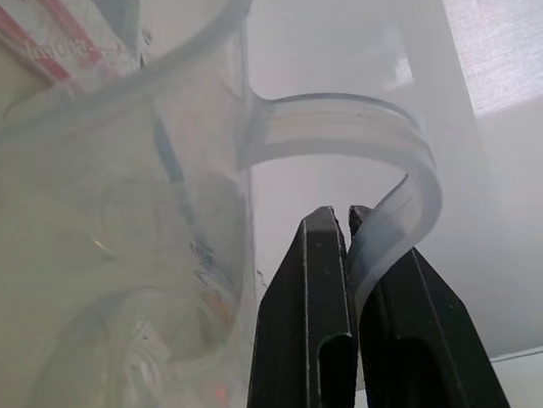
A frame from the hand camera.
The camera is separated from point (430, 358) by 2.4 inches.
Along the camera's viewing axis, point (466, 352) is 2.4 inches out.
The vector from point (337, 279) to point (427, 333) has a length of 0.6 inches.
Point (274, 338) sits 2.5 inches from the camera.
From the look of it, point (427, 333) is 2.4 inches from the camera.
Between point (430, 307) and point (430, 358), the distance is 0.3 inches.
Seen from the camera, point (424, 305) lies at a depth of 2.6 inches.
The depth of point (430, 307) is 2.6 inches.
